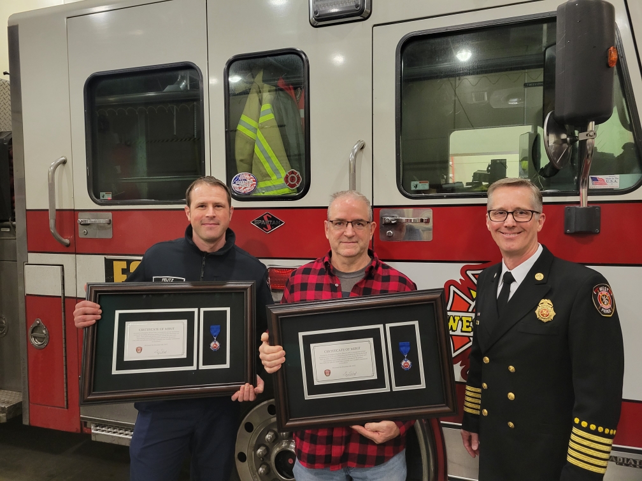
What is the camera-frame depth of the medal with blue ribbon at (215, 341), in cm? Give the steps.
Edge pixels: (215, 324), (214, 351)
Real size parallel to the image plane ≈ 11.7 cm
Size in pixels = √((215 - 214)² + (351 - 324)²) = 27 px
Focal length ≈ 440 px
Depth = focal length · real size / size in pixels = 440 · 11.7 / 27 = 190.7 cm
